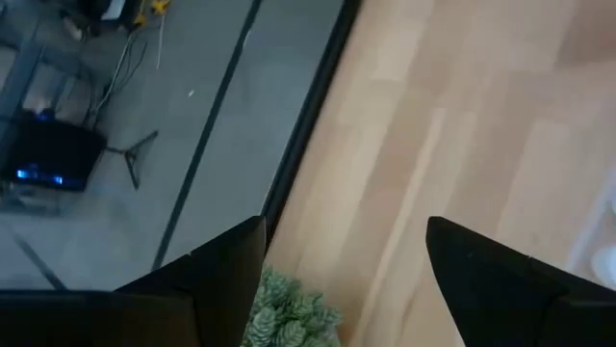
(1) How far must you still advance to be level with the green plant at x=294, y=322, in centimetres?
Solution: Around 10.9 cm.
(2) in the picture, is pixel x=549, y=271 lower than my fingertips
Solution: Yes.
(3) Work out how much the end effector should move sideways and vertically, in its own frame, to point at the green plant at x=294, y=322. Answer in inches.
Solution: Left: 1.0 in, down: 5.9 in.
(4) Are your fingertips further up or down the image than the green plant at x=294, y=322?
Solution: Up.
